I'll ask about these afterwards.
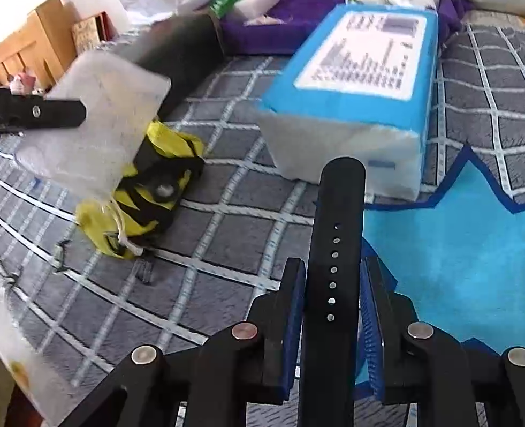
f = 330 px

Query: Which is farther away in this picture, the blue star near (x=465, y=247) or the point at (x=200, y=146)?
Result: The point at (x=200, y=146)
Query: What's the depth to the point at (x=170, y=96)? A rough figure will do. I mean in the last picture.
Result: 0.29 metres
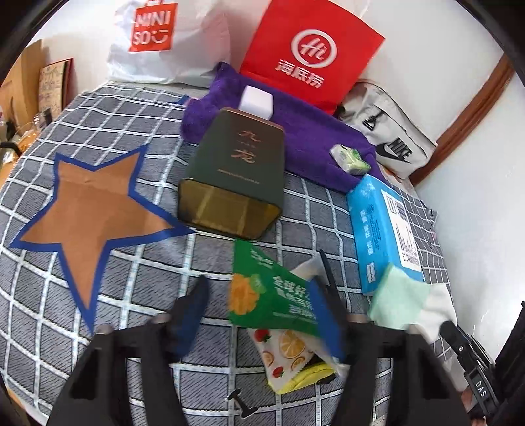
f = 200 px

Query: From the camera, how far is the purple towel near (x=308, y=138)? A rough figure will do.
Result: 0.34 metres
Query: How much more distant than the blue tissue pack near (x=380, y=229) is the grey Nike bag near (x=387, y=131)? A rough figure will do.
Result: 0.17 metres
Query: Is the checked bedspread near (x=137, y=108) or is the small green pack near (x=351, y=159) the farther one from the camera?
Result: The small green pack
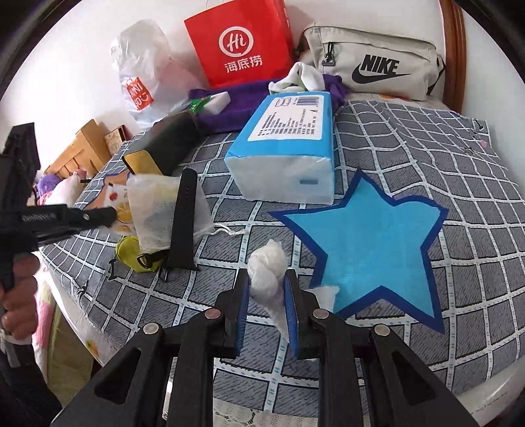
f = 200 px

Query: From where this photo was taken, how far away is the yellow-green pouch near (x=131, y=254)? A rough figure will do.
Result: 0.17 metres
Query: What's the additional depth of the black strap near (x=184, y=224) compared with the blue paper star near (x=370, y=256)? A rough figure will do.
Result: 0.05 metres
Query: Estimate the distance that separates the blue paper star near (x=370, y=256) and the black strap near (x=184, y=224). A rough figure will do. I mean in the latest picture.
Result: 0.16 metres
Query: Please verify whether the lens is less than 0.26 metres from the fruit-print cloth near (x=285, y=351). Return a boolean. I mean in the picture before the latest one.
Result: True
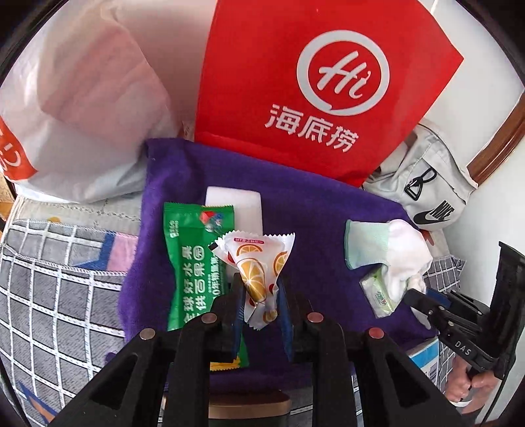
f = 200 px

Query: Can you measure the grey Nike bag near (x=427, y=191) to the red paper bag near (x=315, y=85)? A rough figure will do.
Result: 0.25 metres
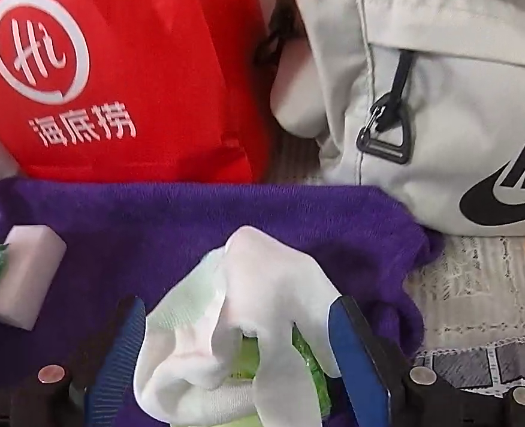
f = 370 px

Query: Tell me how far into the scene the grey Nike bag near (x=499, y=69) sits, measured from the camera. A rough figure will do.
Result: 0.15 metres
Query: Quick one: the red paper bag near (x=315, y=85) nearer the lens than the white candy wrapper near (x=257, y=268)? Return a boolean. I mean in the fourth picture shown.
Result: False
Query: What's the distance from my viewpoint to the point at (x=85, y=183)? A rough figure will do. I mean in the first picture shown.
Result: 0.18 metres
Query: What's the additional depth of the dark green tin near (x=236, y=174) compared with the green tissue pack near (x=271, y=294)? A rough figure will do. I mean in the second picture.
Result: 0.04 metres
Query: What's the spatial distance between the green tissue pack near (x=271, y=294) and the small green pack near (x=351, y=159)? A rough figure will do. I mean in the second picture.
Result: 0.29 metres
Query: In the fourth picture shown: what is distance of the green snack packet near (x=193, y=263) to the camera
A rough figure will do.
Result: 0.13 metres
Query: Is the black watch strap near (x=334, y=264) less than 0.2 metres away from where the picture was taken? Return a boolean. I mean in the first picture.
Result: True
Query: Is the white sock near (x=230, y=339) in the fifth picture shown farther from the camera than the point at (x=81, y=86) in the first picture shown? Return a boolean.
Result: False
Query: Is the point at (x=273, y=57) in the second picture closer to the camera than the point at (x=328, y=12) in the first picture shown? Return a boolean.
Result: True
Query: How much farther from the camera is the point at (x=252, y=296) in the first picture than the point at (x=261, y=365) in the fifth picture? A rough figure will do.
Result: 0.04 metres
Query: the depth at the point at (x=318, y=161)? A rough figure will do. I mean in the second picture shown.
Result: 0.25 metres
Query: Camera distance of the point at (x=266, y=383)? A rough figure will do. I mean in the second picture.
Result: 0.13 metres
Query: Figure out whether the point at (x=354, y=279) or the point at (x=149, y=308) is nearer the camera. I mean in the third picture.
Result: The point at (x=354, y=279)
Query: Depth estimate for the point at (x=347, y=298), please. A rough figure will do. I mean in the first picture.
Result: 0.11 metres
